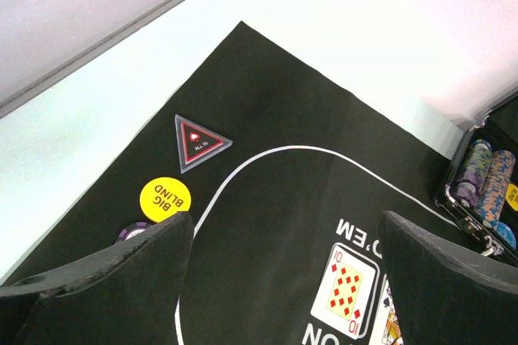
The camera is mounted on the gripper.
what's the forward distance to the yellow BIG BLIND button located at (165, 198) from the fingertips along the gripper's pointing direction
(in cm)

Roughly 12 cm.

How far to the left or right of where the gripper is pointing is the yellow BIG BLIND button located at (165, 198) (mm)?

My estimate is 125 mm to the left.

